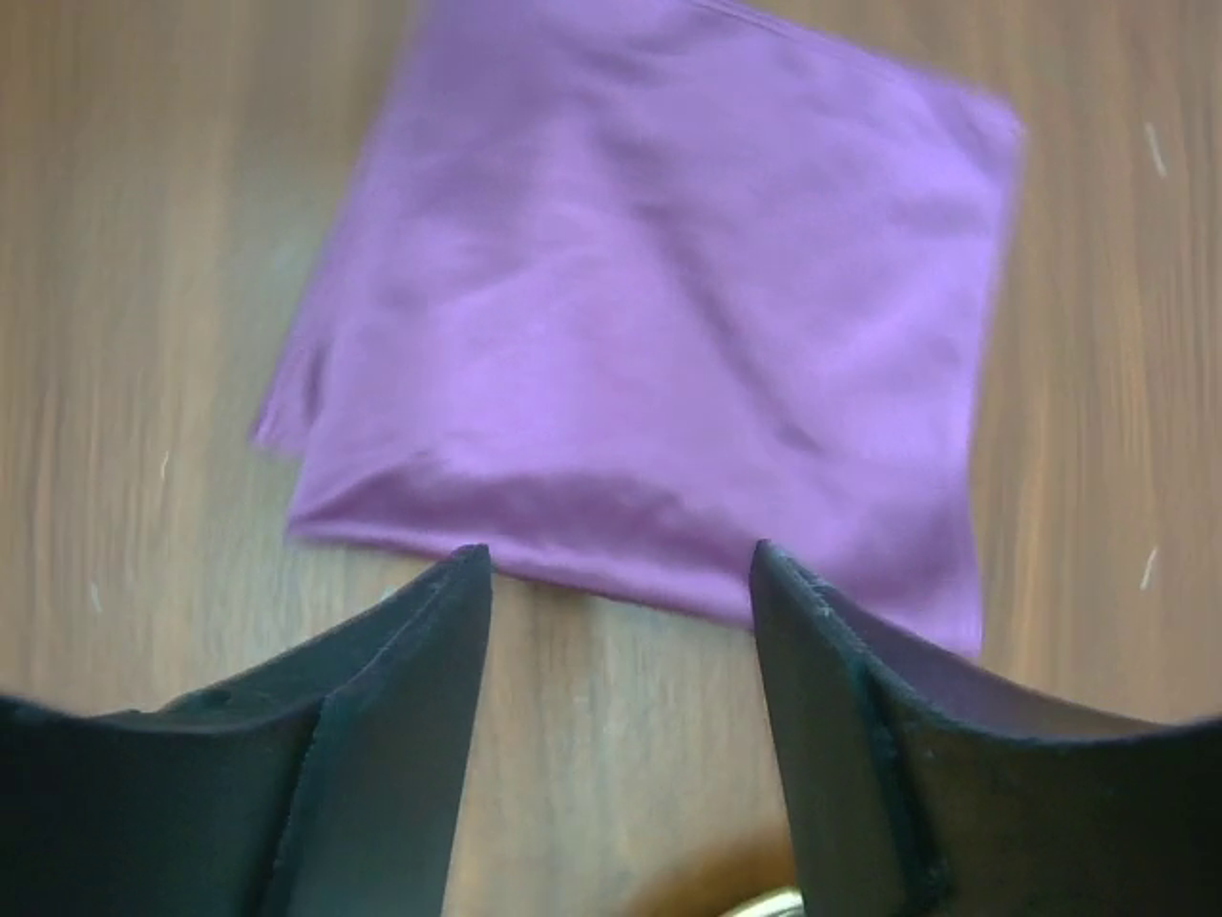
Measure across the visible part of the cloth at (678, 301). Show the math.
True size ≈ 26.3 cm
Edge pixels: (333, 233), (979, 362)
Size in pixels = √((979 - 333)² + (362 - 233)²) = 659 px
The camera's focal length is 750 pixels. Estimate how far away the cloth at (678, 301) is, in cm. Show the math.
Depth = focal length · true size / size in pixels = 750 · 26.3 / 659 = 29.9 cm
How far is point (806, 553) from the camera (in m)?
0.296
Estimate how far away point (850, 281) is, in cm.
30.7
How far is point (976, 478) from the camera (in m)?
0.313
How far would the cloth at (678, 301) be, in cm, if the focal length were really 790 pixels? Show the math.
Depth = focal length · true size / size in pixels = 790 · 26.3 / 659 = 31.5 cm
